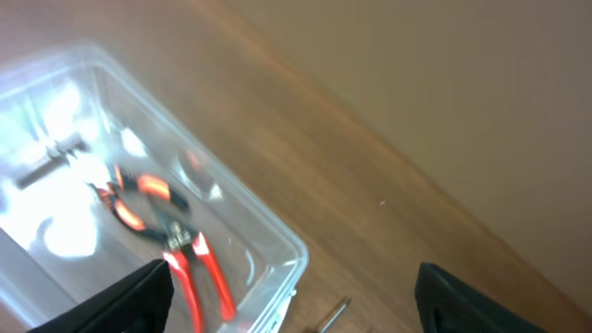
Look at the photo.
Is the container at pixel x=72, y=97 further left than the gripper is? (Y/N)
Y

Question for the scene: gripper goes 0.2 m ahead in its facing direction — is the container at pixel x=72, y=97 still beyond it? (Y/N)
Y

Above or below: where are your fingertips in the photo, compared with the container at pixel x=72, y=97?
below

